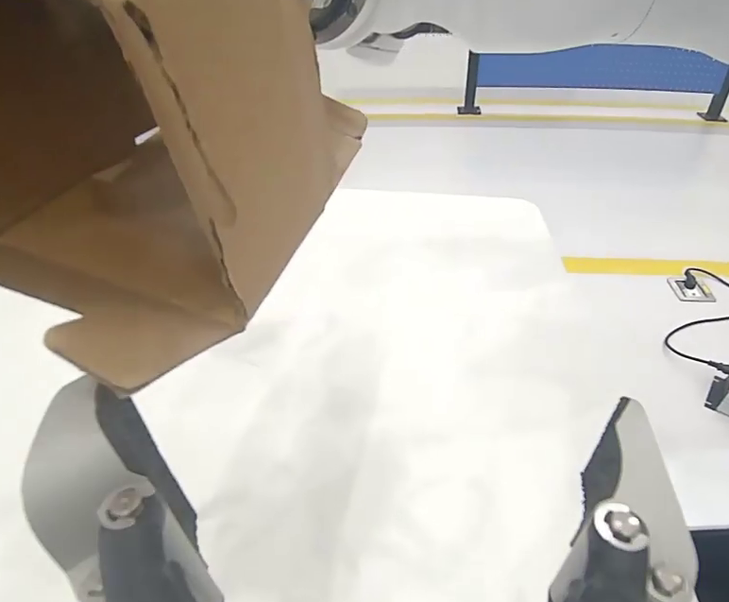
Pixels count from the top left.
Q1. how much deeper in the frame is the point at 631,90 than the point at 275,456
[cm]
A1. 262.2 cm

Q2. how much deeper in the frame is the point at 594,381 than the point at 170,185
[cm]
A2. 18.9 cm

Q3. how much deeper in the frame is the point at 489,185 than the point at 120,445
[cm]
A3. 203.8 cm

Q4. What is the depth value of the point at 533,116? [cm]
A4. 290.3 cm

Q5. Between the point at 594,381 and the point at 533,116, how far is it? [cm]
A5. 292.9 cm

